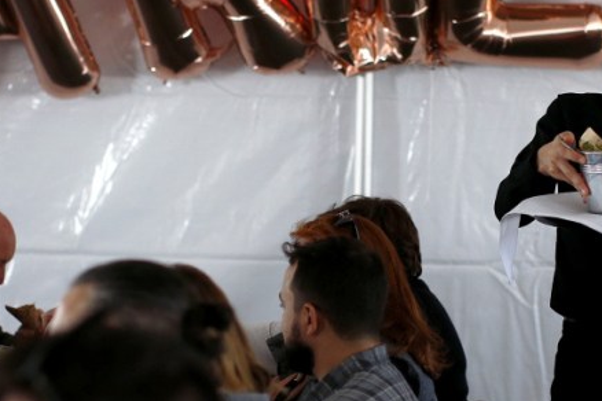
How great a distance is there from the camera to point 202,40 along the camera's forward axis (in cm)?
435

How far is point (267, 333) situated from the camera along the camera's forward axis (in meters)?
3.75

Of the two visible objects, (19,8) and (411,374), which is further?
(19,8)

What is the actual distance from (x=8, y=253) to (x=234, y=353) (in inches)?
79.3

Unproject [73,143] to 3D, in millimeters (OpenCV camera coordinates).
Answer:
(-762, -191, 4565)

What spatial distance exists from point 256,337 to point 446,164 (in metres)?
1.02

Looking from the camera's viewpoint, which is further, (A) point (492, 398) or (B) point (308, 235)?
(A) point (492, 398)

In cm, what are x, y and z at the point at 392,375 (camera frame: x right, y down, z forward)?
(17, 33, 256)

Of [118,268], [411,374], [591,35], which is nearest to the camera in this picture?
[118,268]

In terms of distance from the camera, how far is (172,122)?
4.51 metres

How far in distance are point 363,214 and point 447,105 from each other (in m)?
0.97

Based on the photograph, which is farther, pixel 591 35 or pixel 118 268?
pixel 591 35

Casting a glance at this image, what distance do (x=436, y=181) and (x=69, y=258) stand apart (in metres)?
1.25

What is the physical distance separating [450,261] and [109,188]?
1.16 metres

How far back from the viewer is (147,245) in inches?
178

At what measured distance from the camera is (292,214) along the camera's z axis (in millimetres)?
4436

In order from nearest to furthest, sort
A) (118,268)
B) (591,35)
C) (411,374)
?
(118,268), (411,374), (591,35)

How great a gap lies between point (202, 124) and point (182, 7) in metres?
0.42

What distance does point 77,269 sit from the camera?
452 centimetres

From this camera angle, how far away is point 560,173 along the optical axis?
8.86 ft

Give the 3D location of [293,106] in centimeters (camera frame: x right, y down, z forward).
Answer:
(-2, -31, 443)

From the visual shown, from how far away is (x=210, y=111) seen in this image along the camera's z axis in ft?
14.7

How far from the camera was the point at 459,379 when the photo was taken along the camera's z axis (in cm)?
344
